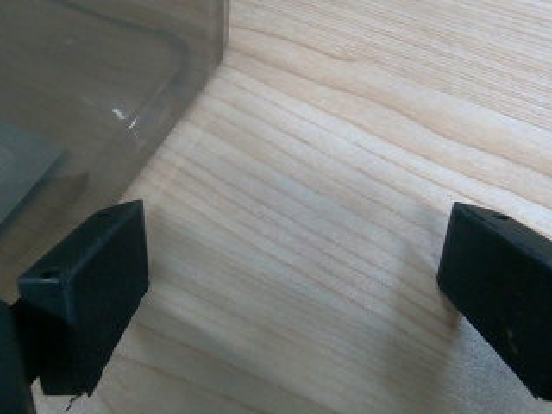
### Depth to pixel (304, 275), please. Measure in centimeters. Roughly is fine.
Somewhere near 10 centimeters.

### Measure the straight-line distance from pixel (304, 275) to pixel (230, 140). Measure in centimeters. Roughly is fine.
Just about 5 centimeters.

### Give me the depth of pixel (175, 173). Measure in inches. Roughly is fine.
Close to 5 inches.

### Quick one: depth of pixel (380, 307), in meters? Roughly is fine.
Depth: 0.10 meters.

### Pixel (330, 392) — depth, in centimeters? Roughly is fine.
It's 9 centimeters away.

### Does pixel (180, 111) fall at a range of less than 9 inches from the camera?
Yes.

